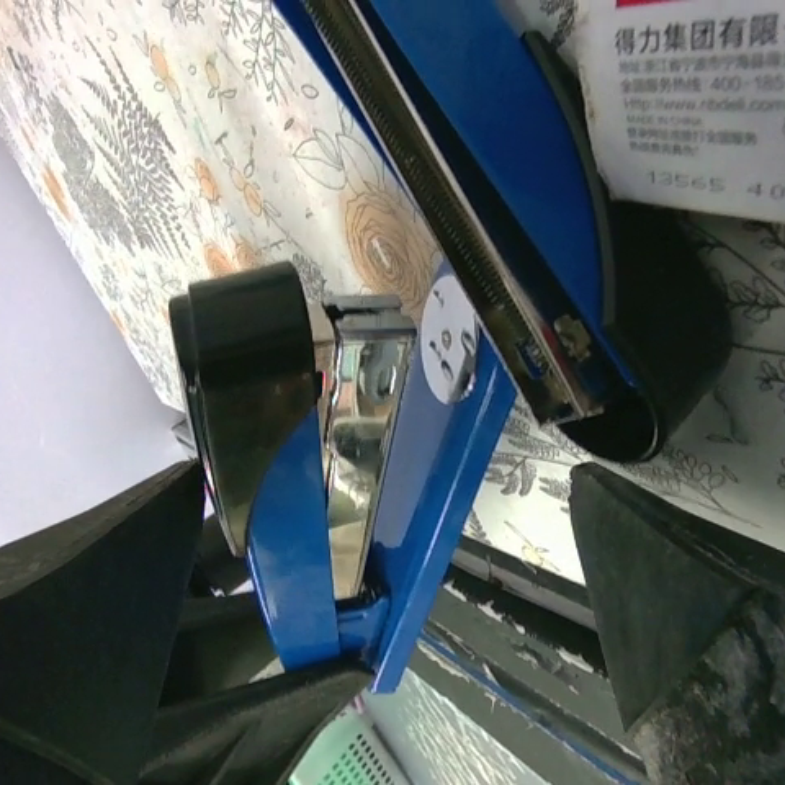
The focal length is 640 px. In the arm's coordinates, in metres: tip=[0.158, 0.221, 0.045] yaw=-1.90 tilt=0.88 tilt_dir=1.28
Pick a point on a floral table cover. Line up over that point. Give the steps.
Floral table cover: at (175, 130)
Where the gripper would land: (417, 457)
Offset right in the picture ≈ -0.178 m
Offset up in the picture ≈ -0.002 m
Picture right, in the arm's axes = (cos(yaw), sin(yaw)) = (cos(-1.90), sin(-1.90)) = (-0.323, -0.946)
Picture up, in the arm's axes = (-sin(yaw), cos(yaw)) = (0.946, -0.323)
Move = offset right · picture right + offset up · picture up = -0.178 · (-0.323, -0.946) + (-0.002) · (0.946, -0.323) = (0.056, 0.169) m
Goal = tip + move = (0.158, 0.221) + (0.056, 0.169) = (0.214, 0.390) m
Length of the move = √(0.056² + 0.169²) = 0.178 m
Lined up before moving (within 0.02 m)? 0.178 ≥ 0.02, so no
